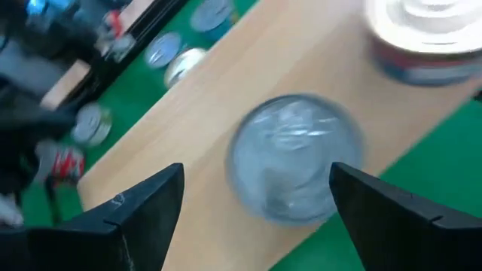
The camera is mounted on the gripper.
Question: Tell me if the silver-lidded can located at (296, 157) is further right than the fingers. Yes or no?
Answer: Yes.

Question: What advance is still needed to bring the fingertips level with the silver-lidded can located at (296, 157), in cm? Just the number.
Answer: 4

